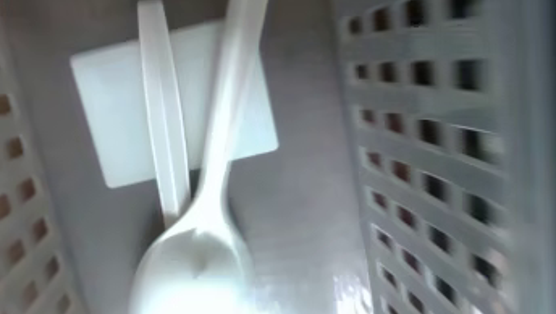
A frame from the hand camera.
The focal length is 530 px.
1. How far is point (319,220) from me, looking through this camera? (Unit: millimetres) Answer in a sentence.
The depth of point (319,220) is 189 mm.
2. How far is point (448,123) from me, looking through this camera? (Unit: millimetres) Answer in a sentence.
The depth of point (448,123) is 121 mm.
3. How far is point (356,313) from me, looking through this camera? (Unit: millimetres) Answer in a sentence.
The depth of point (356,313) is 198 mm.
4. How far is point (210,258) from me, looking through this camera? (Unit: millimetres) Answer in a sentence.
The depth of point (210,258) is 177 mm.
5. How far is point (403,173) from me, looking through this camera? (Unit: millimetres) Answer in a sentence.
The depth of point (403,173) is 150 mm.
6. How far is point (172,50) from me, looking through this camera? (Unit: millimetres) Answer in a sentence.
The depth of point (172,50) is 172 mm.
